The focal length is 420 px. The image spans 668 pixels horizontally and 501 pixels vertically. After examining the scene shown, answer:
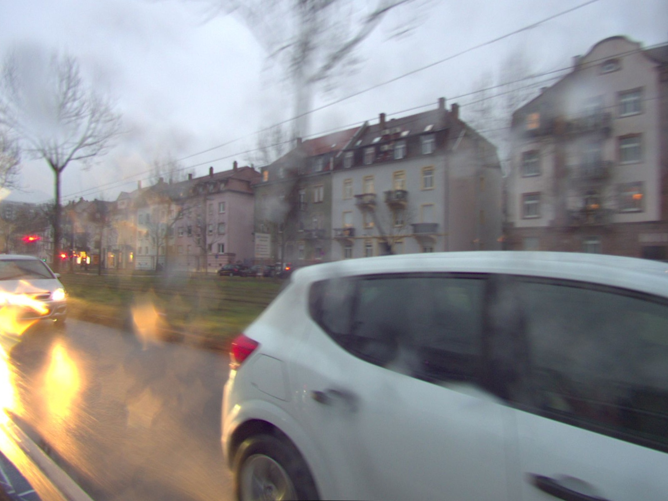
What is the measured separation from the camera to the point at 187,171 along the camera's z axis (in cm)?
3378

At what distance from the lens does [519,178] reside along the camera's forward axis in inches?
1400

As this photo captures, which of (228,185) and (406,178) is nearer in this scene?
(406,178)

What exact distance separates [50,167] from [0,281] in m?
8.23

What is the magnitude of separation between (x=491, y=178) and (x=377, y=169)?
12.9 metres

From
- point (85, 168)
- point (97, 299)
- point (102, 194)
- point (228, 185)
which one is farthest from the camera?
point (228, 185)

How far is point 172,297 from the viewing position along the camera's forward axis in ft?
49.5

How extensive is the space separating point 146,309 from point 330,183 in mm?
39942

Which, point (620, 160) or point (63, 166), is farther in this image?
point (620, 160)

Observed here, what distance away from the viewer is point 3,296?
9.18 metres

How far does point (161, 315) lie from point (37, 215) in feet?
206

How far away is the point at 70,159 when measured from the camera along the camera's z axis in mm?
16171

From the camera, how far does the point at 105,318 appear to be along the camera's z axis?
31.6 feet

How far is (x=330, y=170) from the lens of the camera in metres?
48.8

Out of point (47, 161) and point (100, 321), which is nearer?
point (100, 321)

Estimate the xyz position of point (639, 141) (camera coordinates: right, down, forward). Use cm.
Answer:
(2181, -757, 3036)

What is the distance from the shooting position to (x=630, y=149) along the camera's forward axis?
3498 cm

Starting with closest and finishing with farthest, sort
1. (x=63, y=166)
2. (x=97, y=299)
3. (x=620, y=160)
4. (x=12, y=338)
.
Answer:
(x=12, y=338) → (x=97, y=299) → (x=63, y=166) → (x=620, y=160)

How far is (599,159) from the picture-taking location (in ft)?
119

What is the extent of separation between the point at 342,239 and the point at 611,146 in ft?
85.5

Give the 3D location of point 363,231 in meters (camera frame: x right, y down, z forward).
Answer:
(3.16, -2.01, 45.75)

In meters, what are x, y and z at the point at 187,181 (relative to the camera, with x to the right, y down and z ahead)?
(-11.62, -5.28, 32.61)

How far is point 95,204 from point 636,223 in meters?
46.0
